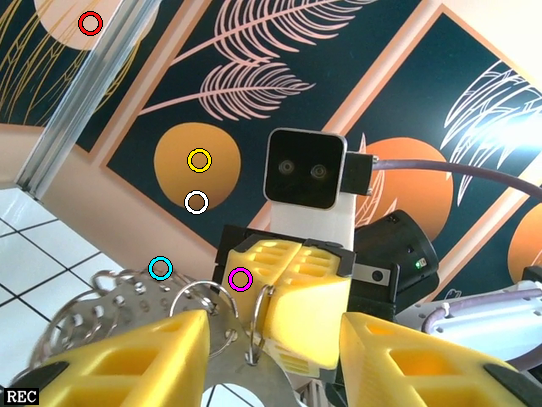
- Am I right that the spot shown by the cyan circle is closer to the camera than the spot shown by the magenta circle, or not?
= No.
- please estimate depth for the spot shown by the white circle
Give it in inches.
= 27.1
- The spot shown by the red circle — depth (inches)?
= 22.3
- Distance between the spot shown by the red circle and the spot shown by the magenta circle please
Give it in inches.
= 24.8
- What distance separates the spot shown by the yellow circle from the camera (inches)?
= 26.5
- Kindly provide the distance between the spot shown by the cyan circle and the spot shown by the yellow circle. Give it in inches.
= 9.8
